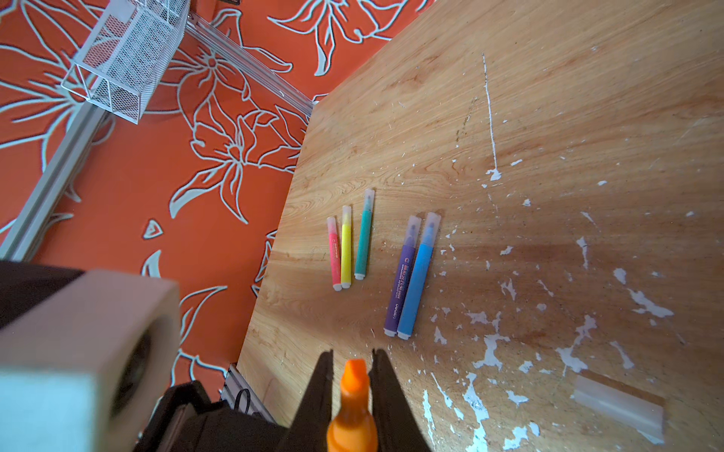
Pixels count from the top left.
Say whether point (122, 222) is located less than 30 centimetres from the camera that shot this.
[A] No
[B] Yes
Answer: [A] No
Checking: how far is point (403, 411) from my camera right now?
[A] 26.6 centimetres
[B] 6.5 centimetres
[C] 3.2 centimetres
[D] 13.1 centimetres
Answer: [B] 6.5 centimetres
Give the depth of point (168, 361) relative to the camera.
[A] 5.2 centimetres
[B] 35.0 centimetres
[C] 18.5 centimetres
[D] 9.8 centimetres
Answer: [D] 9.8 centimetres
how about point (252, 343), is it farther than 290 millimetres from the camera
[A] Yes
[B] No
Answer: [A] Yes
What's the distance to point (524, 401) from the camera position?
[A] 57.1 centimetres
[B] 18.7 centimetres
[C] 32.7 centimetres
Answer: [B] 18.7 centimetres
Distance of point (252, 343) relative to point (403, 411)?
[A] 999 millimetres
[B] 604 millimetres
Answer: [B] 604 millimetres
